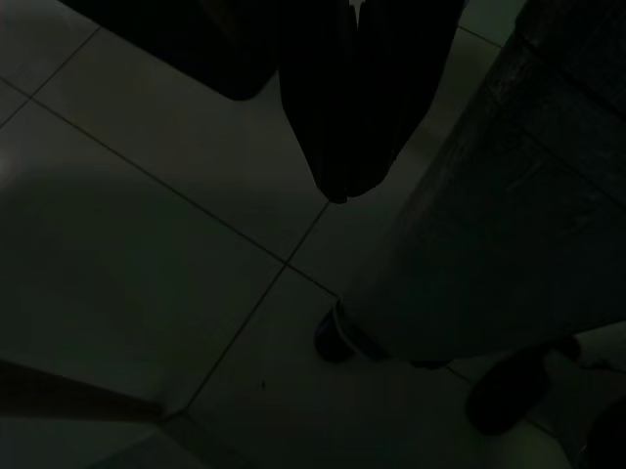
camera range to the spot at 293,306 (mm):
580
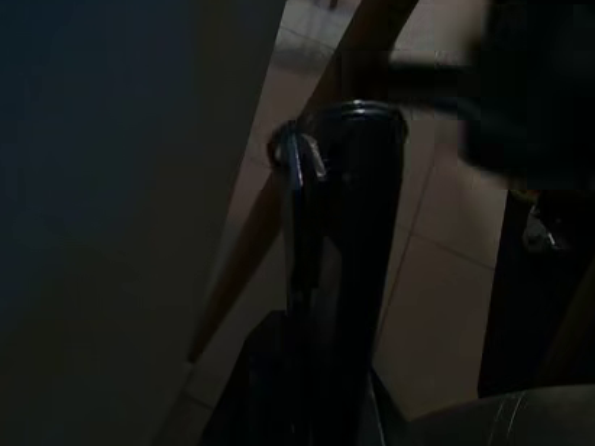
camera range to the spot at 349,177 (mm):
72
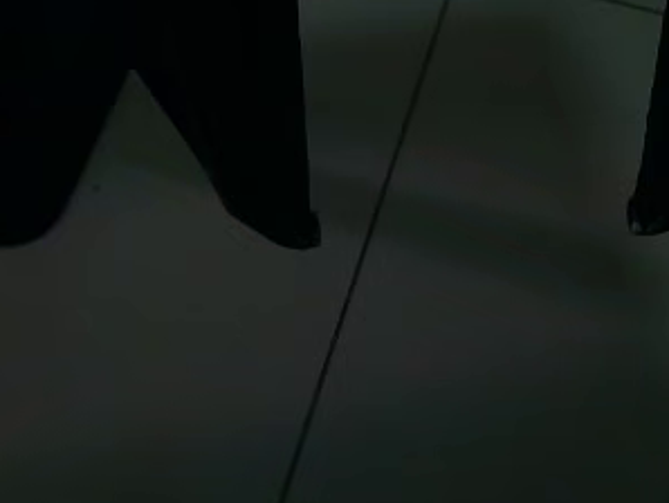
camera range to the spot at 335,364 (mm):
593
